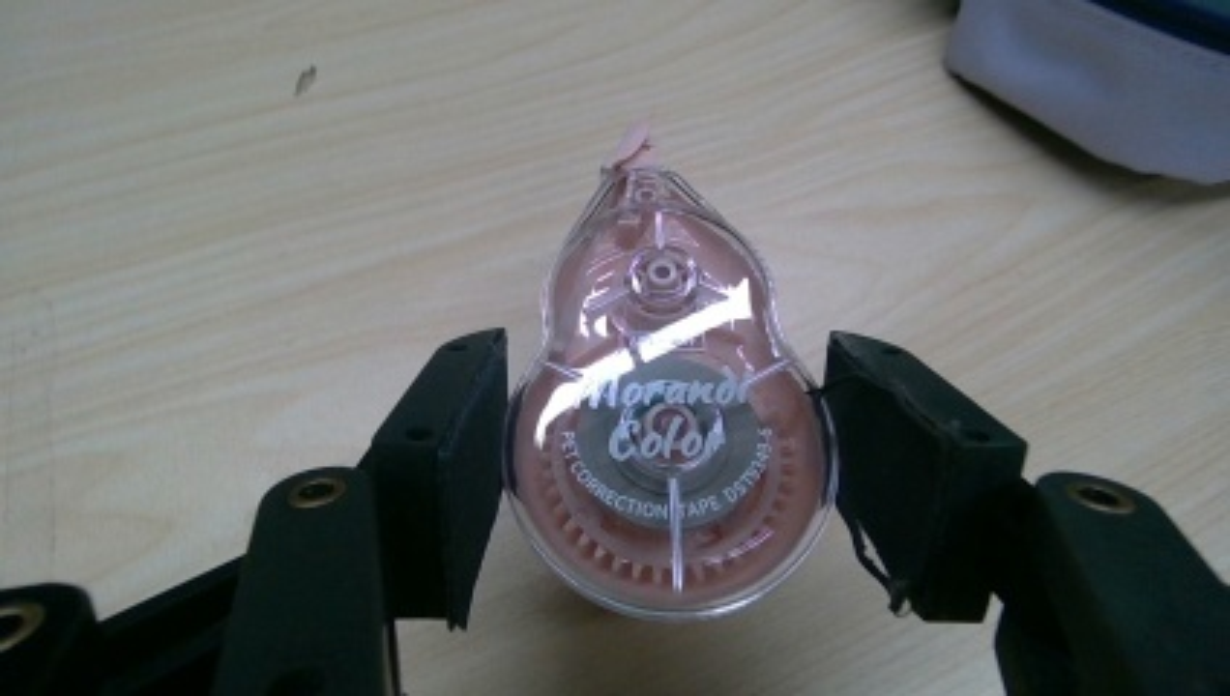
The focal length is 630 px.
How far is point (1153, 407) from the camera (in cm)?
15.4
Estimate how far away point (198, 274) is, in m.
0.172
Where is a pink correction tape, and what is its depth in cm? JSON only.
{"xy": [671, 462], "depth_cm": 7.7}
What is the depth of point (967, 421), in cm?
7.5
